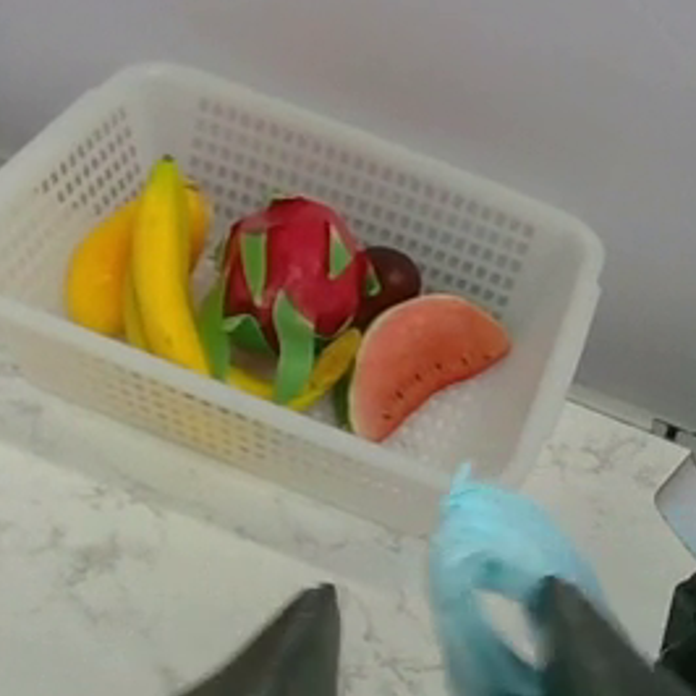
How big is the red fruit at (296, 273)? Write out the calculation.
Actual span ≈ 8.7 cm
Opposite edges: (226, 273), (365, 273)
Span in pixels = 365 - 226 = 139 px
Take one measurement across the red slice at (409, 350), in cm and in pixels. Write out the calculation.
Actual span ≈ 6.2 cm
Opposite edges: (385, 315), (437, 390)
Span in pixels = √((437 - 385)² + (390 - 315)²) = 91 px
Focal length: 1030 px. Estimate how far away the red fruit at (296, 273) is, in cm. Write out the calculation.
Distance = focal length × actual span / span in pixels = 1030 × 8.7 / 139 = 64.5 cm
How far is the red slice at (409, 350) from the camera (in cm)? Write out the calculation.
Distance = focal length × actual span / span in pixels = 1030 × 6.2 / 91 = 70.2 cm
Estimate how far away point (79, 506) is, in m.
0.596
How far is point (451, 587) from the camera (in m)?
0.141
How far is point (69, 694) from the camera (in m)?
0.529
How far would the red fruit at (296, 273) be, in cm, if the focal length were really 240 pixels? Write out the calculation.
Distance = focal length × actual span / span in pixels = 240 × 8.7 / 139 = 15.0 cm
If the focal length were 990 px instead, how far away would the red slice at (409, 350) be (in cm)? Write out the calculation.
Distance = focal length × actual span / span in pixels = 990 × 6.2 / 91 = 67.5 cm
